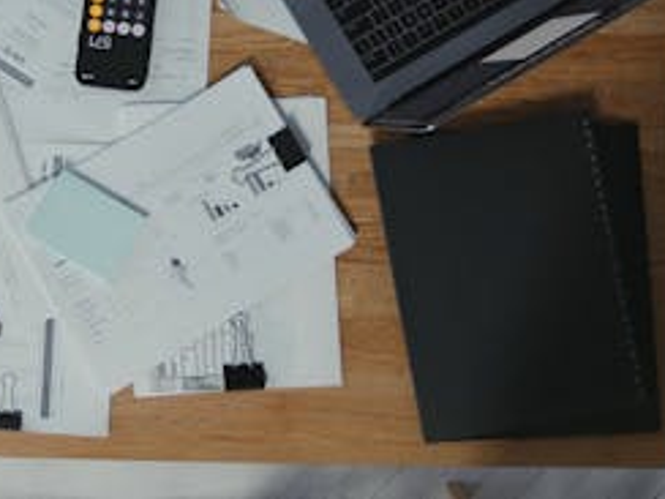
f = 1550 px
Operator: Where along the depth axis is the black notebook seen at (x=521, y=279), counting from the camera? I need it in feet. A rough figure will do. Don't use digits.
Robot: Five feet.
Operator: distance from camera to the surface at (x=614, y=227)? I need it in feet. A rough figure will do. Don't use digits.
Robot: Five feet.
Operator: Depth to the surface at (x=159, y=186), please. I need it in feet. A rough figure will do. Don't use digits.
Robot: Five feet.
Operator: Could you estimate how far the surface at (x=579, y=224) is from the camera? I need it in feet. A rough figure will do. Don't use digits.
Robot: Five feet.
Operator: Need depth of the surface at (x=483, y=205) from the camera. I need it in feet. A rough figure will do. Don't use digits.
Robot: Five feet.
